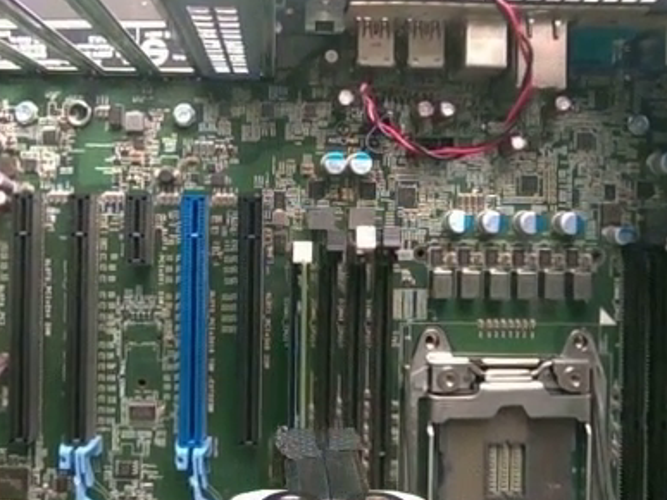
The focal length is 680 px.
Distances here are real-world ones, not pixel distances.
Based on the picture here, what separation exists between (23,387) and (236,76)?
5.33 inches

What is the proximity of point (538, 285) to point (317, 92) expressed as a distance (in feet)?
0.359

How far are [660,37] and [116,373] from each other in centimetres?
23.0

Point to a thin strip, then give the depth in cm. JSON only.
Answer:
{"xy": [300, 352], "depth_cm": 23.6}

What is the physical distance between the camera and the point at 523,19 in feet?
0.740

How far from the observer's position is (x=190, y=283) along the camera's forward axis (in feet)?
0.798

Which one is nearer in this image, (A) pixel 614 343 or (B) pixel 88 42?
(B) pixel 88 42

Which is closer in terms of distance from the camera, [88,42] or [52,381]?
[88,42]

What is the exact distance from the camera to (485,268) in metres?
0.260

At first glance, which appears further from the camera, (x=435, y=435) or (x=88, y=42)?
(x=435, y=435)

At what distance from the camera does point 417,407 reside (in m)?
0.260

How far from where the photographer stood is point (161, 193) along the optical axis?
248 millimetres

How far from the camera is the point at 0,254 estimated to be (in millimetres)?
244

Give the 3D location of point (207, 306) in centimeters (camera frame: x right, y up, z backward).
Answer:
(-4.7, -2.0, -25.0)

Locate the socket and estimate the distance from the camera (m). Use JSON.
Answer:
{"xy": [507, 437], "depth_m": 0.263}

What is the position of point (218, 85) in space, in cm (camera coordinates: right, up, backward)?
(-4.3, 6.2, -24.8)

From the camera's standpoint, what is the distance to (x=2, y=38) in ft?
0.618

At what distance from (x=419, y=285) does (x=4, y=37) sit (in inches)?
6.49

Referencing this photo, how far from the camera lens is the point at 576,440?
26.6 centimetres
